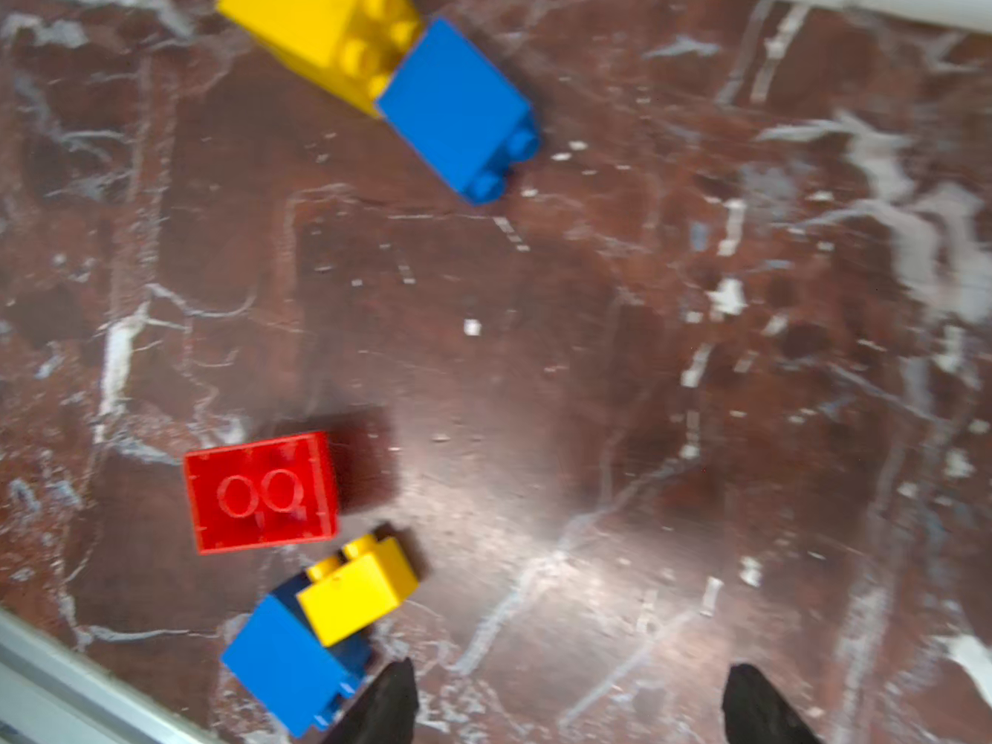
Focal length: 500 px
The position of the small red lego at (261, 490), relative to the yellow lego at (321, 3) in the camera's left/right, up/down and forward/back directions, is 0.032 m left, 0.129 m down and 0.026 m forward.
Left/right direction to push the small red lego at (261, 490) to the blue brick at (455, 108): right.
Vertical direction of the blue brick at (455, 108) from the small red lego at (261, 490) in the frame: up
